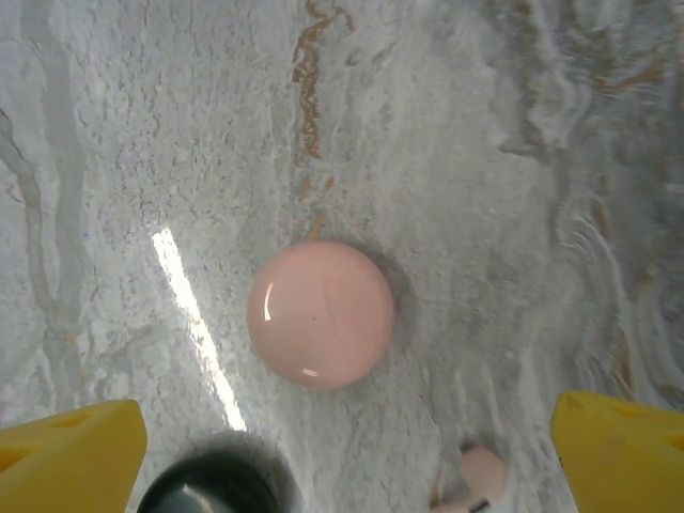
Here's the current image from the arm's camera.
Query: Can you measure the pink case near (322, 312) to the point at (156, 117), in mm? Roughly is fine. Answer in JSON.
Result: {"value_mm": 100}
Query: What's the distance to the pink case near (322, 312) from the camera position, in mm? Roughly is fine. Answer in JSON.
Result: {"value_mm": 133}
Query: How far away does the point at (156, 117) sit from the point where this was shot, in mm? Roughly is fine. Answer in JSON.
Result: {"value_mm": 159}
Query: please estimate depth for the point at (488, 434)
In mm, please. Roughly is fine. Answer in JSON.
Result: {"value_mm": 147}
Query: What distance is the point at (377, 460) from the camera at, in mm? Roughly is fine. Answer in JSON.
Result: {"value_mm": 150}
Query: Less than 210 mm from the camera: is that where the point at (633, 72) is? Answer in JSON.
Result: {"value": true}
